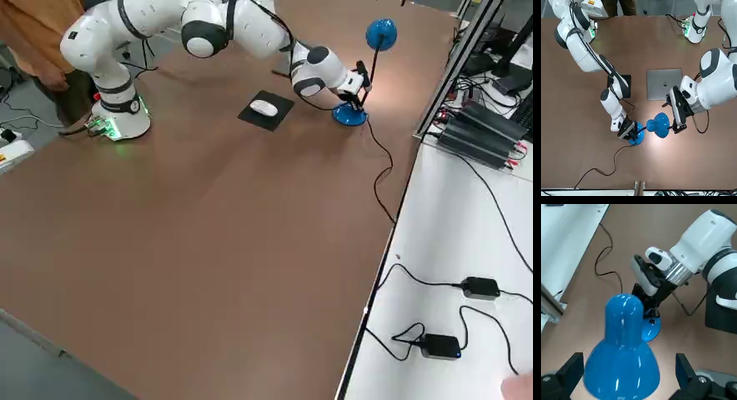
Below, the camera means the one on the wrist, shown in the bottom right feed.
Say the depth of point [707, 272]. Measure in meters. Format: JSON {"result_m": 0.387}
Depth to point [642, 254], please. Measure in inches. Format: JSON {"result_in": 27.2}
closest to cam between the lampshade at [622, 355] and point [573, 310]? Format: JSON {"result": "lampshade at [622, 355]"}
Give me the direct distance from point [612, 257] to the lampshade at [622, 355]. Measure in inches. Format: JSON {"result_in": 23.3}
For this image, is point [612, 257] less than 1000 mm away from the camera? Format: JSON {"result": true}
